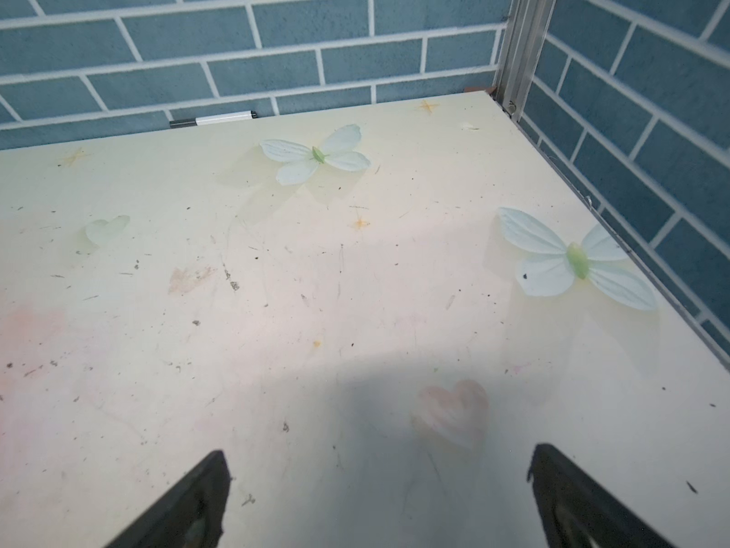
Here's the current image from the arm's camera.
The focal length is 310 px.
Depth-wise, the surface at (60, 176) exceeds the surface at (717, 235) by 3.8 in.
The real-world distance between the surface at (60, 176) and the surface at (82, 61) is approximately 4.7 in.
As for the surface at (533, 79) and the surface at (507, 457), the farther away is the surface at (533, 79).
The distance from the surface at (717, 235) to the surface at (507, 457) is 8.8 in.
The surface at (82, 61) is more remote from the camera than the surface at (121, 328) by 5.2 in.
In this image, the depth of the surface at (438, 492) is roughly 5.5 in.
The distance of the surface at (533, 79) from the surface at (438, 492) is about 17.1 in.
